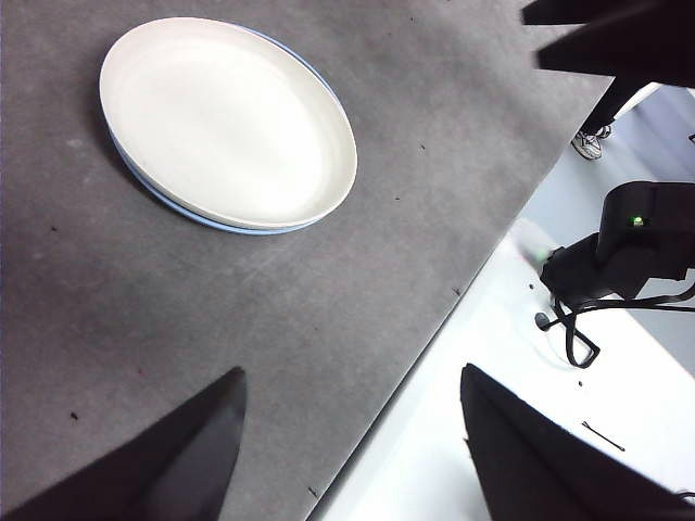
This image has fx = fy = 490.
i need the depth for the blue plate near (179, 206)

36.2 cm.

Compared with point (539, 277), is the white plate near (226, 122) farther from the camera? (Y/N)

N.

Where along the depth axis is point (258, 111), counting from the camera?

43.8 cm.

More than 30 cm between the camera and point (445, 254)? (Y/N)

Y.

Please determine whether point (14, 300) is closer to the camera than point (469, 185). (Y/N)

Y.

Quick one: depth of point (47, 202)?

33.0 cm.

